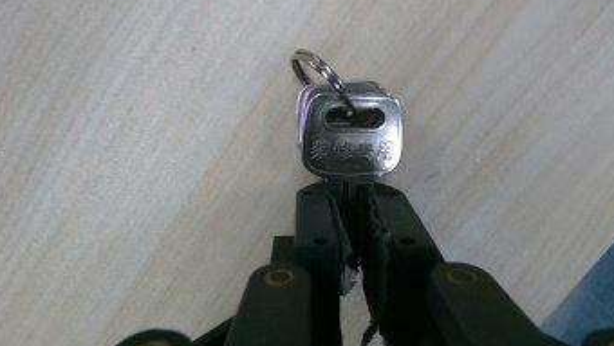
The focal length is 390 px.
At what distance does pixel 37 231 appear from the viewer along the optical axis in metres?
0.111

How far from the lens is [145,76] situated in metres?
0.105

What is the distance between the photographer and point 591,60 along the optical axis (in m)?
0.106

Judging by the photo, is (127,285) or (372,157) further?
(127,285)

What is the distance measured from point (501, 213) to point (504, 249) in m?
0.012

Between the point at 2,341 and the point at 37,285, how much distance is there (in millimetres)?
22

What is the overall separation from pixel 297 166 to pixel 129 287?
0.061 meters

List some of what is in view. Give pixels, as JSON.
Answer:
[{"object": "split ring", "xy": [322, 65]}]

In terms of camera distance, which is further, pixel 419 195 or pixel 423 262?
pixel 419 195

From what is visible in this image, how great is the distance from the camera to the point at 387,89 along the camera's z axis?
0.349 feet

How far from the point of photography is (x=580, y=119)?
0.358 feet

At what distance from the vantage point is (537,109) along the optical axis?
108mm

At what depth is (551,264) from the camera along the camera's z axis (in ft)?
0.382

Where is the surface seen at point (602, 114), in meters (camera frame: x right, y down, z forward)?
(0.084, -0.017, 0.109)

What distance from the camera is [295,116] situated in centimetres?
10.7

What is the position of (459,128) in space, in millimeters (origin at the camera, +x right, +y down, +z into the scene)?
(43, -12, 109)

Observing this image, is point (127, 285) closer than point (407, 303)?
No

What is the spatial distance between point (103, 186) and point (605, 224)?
147 millimetres
